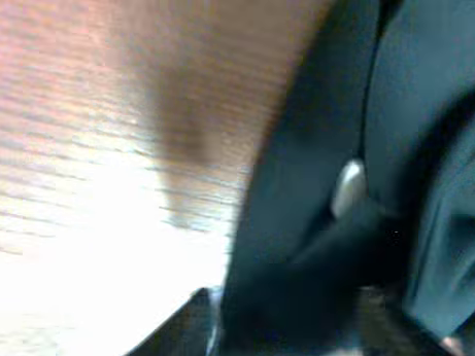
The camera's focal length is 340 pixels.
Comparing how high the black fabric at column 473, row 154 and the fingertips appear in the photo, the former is higher.
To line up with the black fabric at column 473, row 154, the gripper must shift right.
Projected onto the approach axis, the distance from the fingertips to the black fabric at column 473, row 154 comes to 7cm.
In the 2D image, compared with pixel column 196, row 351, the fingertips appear higher.
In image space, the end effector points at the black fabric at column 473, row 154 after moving up.
